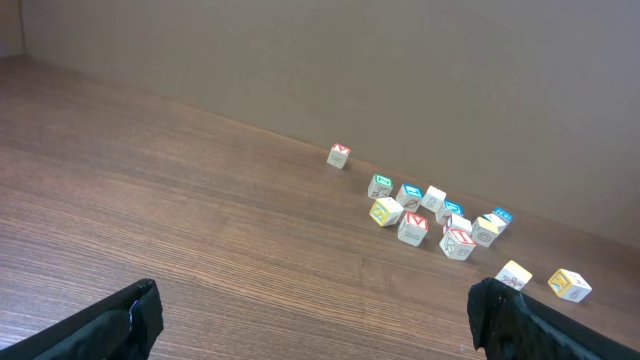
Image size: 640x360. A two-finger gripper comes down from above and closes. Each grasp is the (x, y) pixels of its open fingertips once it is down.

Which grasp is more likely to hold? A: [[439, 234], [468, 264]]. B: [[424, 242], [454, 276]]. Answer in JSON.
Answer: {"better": "A", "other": "misses"}

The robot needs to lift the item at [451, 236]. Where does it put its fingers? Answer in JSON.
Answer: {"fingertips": [[435, 236], [474, 262]]}

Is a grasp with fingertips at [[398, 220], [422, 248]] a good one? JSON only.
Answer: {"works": false, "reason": "blocked"}

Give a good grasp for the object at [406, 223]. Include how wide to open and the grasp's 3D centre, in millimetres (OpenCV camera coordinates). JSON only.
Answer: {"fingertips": [[395, 241], [430, 232]], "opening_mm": 77, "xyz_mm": [127, 77, 445]}

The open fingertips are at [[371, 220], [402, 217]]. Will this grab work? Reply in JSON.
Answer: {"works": true}

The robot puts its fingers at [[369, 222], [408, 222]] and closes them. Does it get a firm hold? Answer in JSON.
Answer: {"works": false, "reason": "blocked"}

